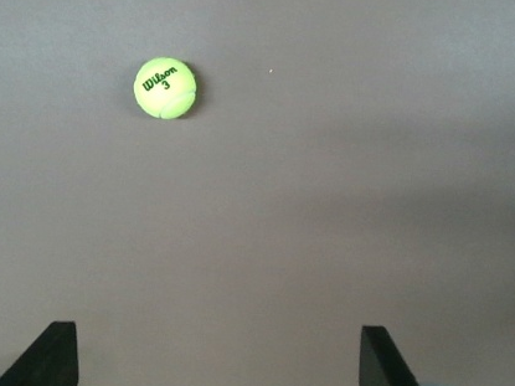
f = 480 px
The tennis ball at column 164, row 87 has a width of 6.6 cm.
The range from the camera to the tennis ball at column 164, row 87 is 51.9 cm.
